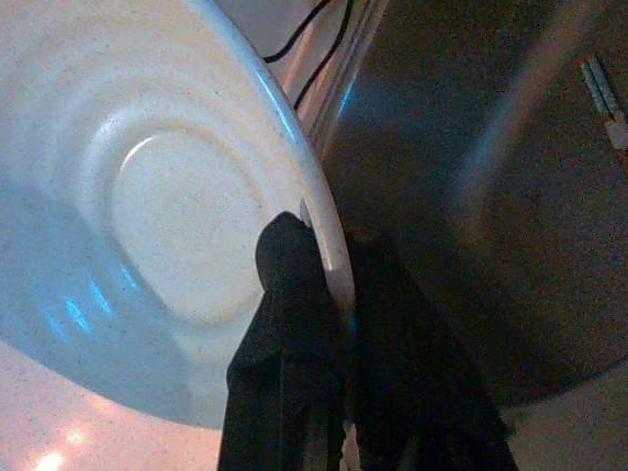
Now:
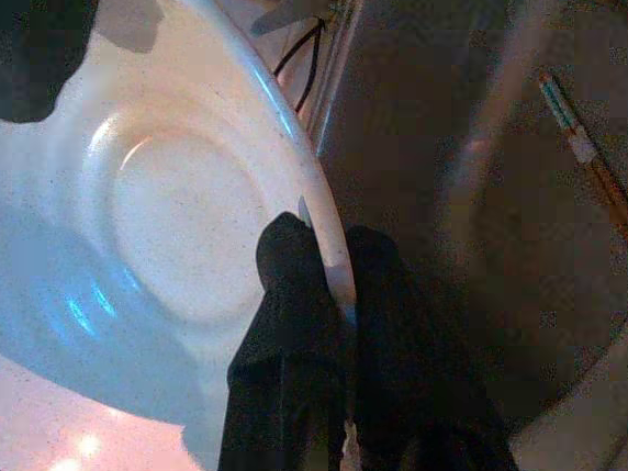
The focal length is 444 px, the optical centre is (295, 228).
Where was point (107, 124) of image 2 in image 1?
moved
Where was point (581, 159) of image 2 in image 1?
[616, 146]
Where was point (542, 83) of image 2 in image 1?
[584, 64]
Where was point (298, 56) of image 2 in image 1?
[330, 8]
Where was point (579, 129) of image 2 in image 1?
[618, 114]
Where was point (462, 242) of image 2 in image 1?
[478, 218]
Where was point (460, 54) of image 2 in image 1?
[502, 24]
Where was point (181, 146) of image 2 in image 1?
moved
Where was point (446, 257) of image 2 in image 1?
[459, 232]
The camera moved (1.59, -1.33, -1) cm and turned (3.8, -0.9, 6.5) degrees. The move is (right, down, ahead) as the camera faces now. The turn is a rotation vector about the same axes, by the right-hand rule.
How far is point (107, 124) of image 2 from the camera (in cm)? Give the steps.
Same point in image 1: it moved, so can't triangulate
Depth ≈ 14.1 cm
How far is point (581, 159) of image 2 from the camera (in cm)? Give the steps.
Same point in image 1: (616, 146)
Lens distortion: small
With the camera's turn undone = (616, 146) rotated by (-3.8, 0.9, -6.5) degrees = (613, 139)
Shift in x = 613 − 581 = 32 px
Pixels from centre = 613 − 295 = 318 px
Depth = (focal length × move right − pixels from centre × move ahead) / shift = (444 × 1.59 − 318 × (-1)) / 32 = (705.96 − (-318)) / 32 = 1023.96 / 32 = 32.0 cm
